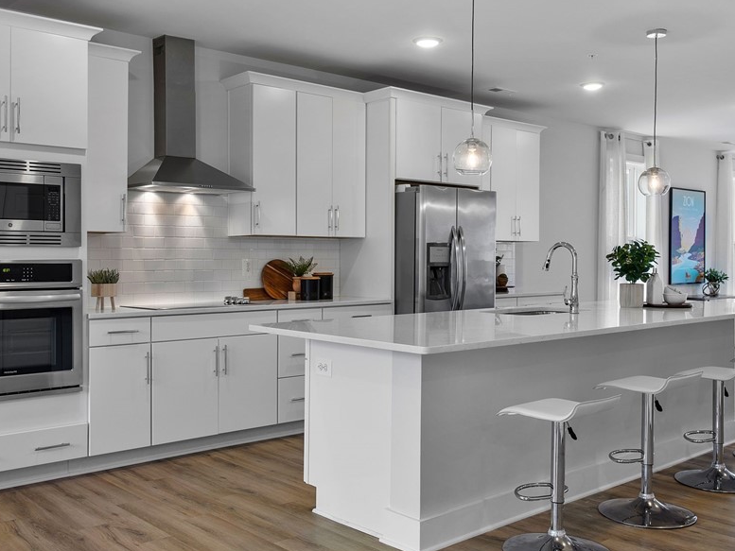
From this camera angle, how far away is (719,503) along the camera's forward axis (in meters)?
3.97

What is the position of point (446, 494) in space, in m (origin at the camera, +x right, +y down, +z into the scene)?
(0.34, 0.94, 3.40)

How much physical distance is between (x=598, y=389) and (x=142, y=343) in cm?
260

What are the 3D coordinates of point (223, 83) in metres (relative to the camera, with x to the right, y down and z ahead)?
(-1.02, -1.36, 5.51)

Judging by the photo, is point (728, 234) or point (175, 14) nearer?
point (175, 14)

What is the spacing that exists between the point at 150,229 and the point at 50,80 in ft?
4.23

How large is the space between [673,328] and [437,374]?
2277 millimetres

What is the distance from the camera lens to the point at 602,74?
622 centimetres

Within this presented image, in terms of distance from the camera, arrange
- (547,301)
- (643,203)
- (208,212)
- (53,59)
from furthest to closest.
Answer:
(643,203)
(547,301)
(208,212)
(53,59)

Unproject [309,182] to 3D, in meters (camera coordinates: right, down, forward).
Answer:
(-0.42, -0.68, 5.68)

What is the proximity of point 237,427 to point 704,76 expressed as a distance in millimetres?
4552

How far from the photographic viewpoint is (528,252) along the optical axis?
7935 millimetres

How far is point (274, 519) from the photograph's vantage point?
12.1 feet

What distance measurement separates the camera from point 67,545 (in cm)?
335

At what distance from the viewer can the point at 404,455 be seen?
131 inches

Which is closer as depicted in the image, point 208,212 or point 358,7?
point 358,7

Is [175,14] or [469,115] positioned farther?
[469,115]

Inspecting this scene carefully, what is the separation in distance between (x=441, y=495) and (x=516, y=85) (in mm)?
4285

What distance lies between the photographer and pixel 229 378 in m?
4.98

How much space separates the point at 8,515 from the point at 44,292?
115 cm

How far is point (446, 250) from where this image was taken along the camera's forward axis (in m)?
5.98

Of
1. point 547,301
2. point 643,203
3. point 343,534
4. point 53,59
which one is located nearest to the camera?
point 343,534

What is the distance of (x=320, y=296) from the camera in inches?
226
